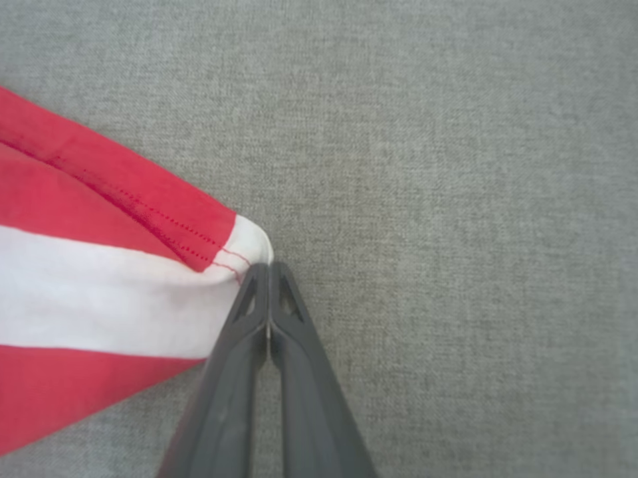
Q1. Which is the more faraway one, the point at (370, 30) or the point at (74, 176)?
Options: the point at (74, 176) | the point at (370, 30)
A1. the point at (370, 30)

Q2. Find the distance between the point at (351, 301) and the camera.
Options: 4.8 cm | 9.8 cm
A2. 9.8 cm

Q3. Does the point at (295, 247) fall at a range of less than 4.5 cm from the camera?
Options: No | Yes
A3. No

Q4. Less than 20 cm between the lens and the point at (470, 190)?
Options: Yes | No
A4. Yes

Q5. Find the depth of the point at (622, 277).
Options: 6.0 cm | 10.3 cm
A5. 10.3 cm

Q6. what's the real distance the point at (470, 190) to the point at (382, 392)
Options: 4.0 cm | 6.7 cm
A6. 6.7 cm

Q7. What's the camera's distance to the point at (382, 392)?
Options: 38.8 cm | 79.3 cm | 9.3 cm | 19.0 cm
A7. 9.3 cm

